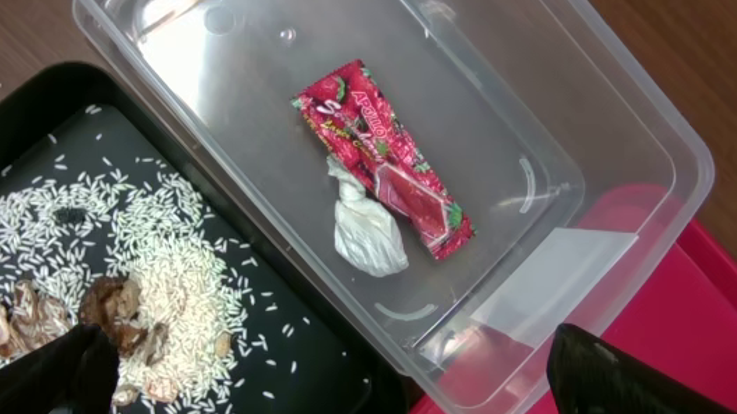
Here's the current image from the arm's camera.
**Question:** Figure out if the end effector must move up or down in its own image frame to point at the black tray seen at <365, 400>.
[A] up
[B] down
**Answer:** B

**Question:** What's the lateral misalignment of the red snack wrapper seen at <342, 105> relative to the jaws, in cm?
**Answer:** Right by 0.6 cm.

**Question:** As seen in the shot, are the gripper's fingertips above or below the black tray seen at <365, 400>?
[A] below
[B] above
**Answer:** B

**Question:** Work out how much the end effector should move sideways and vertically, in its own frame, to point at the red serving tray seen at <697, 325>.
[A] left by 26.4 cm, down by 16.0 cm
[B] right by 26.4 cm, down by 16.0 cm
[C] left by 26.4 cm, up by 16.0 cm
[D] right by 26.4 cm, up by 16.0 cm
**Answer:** B

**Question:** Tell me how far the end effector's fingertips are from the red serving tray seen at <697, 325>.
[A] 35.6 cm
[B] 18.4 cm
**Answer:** A

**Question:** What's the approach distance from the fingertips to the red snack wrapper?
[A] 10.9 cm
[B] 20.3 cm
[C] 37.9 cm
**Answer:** B

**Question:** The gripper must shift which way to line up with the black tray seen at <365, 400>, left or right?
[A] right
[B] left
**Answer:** A

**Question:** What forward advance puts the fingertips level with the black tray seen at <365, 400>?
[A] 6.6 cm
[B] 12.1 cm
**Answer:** B

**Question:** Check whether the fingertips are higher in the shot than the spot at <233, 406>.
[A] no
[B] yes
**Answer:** B

